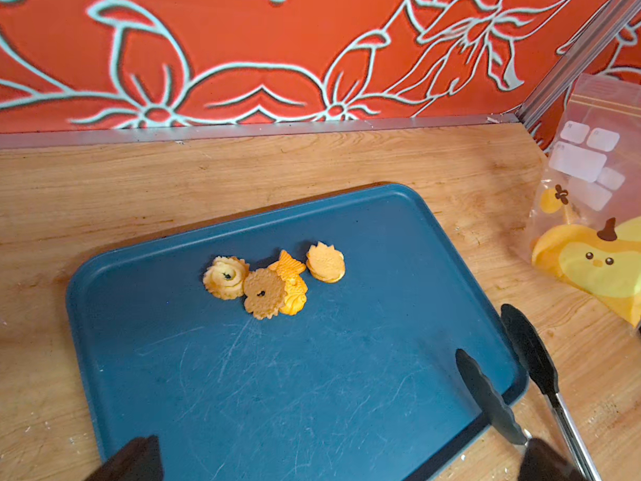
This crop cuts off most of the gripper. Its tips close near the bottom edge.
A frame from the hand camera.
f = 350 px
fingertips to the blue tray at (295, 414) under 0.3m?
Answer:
Yep
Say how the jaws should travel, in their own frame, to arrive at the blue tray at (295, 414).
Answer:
0.037m left, 0.150m down, 0.139m forward
